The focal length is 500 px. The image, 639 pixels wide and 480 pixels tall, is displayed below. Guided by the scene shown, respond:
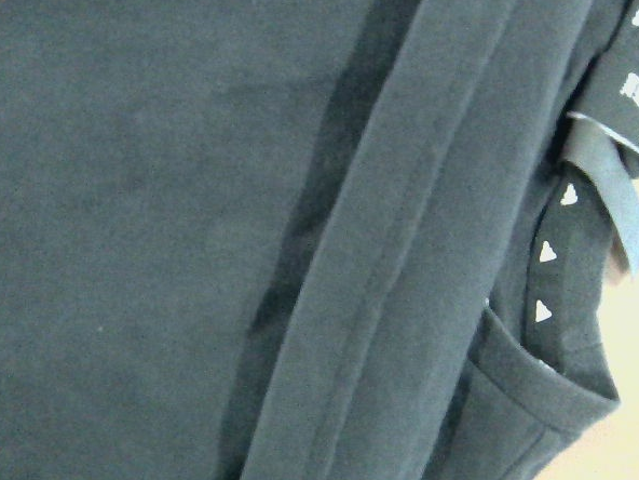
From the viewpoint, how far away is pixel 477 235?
0.136 meters

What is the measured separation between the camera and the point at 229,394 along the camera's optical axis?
13.7cm

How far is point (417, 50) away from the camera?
12.7cm

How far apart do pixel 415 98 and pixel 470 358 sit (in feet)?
0.258

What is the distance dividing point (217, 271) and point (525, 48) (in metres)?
0.102

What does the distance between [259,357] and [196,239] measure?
1.44 inches

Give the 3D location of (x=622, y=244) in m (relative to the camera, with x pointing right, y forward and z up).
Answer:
(0.097, 0.159, -0.002)

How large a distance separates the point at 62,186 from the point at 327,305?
0.072 m

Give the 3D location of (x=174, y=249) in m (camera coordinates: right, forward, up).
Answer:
(-0.038, 0.130, -0.002)

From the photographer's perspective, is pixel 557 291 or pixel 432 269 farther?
pixel 557 291

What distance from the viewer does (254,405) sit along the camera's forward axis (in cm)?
13.9

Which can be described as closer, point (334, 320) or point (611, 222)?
point (334, 320)

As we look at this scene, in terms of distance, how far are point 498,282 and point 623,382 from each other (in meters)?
0.062

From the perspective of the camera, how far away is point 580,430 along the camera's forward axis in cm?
15.5

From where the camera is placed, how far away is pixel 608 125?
5.82 inches

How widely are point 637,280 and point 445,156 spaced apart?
8.8 cm

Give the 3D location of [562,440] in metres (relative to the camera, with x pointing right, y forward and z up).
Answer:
(0.075, 0.154, -0.062)

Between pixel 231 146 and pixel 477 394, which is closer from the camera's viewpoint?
pixel 231 146

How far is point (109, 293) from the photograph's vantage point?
0.128m

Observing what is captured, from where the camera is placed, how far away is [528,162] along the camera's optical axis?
0.452ft

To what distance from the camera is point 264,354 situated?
0.138m
